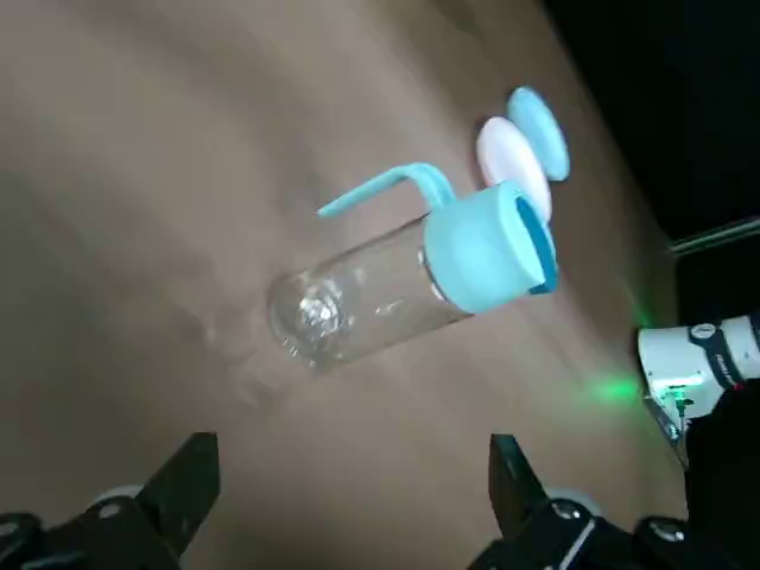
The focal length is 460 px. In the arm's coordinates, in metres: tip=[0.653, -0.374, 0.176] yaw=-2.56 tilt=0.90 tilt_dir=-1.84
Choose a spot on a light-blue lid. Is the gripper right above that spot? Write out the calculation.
Light-blue lid: pixel (489, 246)
Where the gripper would land: (170, 461)
Offset right in the image ≈ 0.077 m
Offset up in the image ≈ 0.101 m
Image right, in the arm's axes = (cos(yaw), sin(yaw)) = (cos(-2.56), sin(-2.56)) = (-0.836, -0.549)
Image up, in the arm's axes = (-sin(yaw), cos(yaw)) = (0.549, -0.836)
Move = offset right · image right + offset up · image up = 0.077 · (-0.836, -0.549) + 0.101 · (0.549, -0.836) = (-0.009, -0.127) m
Goal = tip + move = (0.653, -0.374) + (-0.009, -0.127) = (0.644, -0.501) m
Distance to move = √((-0.009)² + (-0.127)²) = 0.127 m
Lined up (within 0.02 m)? 0.127 ≥ 0.02, so no
